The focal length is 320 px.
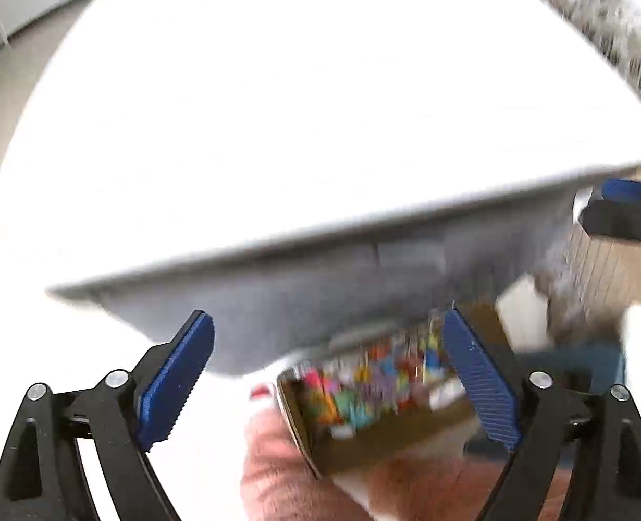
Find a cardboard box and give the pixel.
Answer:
(380, 428)

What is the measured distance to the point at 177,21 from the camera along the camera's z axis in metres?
0.22

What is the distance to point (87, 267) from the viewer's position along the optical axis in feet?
0.47

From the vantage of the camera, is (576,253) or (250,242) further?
(576,253)

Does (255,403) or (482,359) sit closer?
(482,359)

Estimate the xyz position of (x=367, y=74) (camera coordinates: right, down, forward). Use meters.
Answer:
(0.033, -0.133, 0.200)

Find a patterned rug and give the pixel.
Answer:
[604, 21]

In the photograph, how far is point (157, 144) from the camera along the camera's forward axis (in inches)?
6.69

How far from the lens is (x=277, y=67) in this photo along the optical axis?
0.20 metres

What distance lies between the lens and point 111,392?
6.5cm

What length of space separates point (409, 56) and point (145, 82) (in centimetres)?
21.1

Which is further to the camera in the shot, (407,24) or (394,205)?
(407,24)

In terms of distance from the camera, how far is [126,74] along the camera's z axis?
7.64 inches

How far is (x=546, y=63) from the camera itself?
0.796 feet

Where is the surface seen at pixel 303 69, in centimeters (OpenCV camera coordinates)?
(-1.3, -13.5, 19.8)

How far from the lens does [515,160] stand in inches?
7.30

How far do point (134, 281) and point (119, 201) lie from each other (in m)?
0.05

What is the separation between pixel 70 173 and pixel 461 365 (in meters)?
0.24

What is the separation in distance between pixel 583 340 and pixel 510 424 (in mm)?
946

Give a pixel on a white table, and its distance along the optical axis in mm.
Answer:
(306, 110), 184 mm
